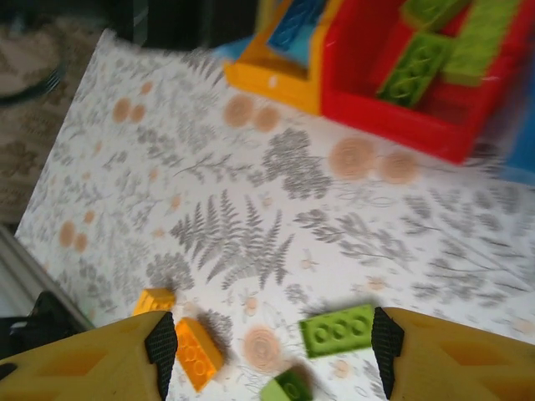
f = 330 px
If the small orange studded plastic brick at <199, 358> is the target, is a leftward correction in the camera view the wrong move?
No.
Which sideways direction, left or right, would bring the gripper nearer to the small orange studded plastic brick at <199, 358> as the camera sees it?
Left.
